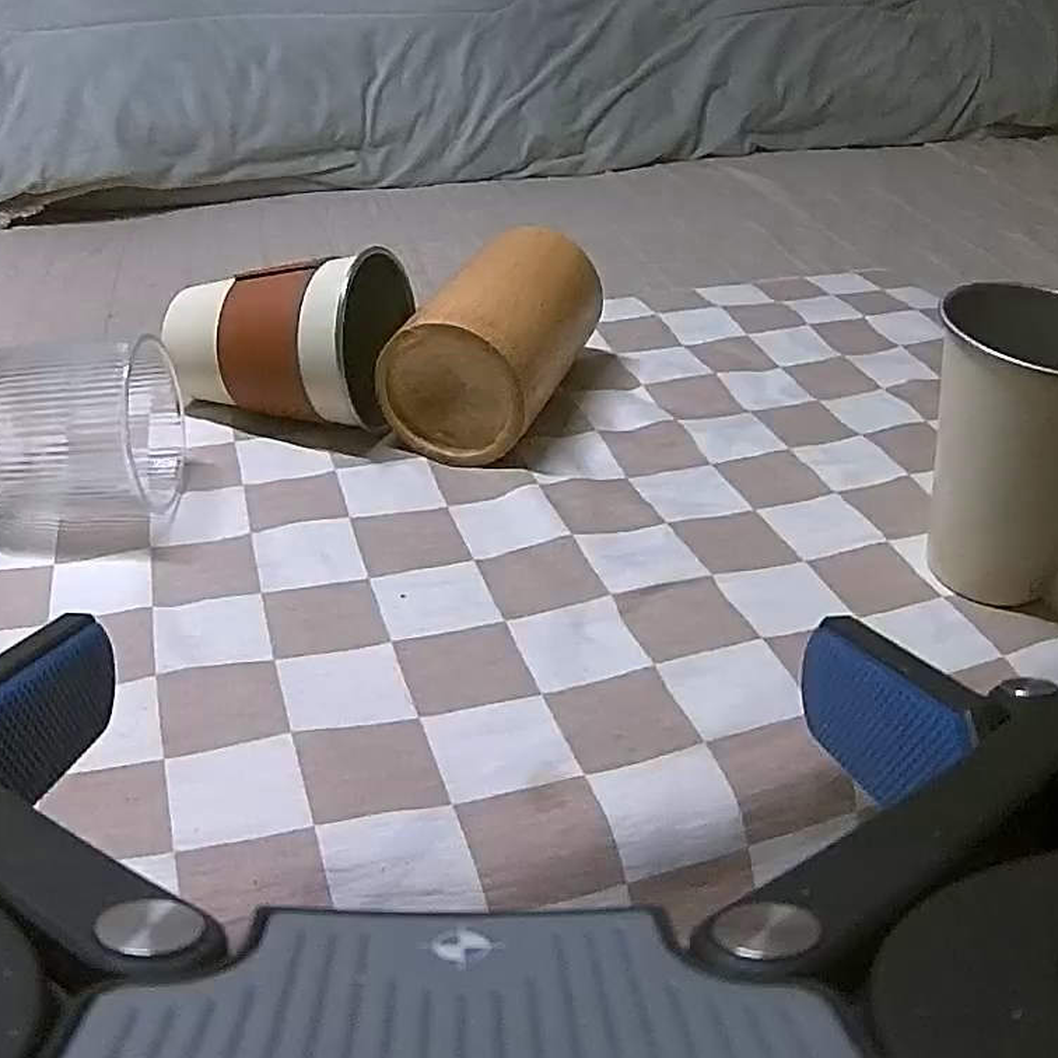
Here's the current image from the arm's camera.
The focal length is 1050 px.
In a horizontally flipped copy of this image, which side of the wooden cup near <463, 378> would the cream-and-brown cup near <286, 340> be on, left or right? right
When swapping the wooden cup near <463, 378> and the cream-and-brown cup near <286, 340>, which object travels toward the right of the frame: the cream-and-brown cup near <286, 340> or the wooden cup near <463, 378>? the cream-and-brown cup
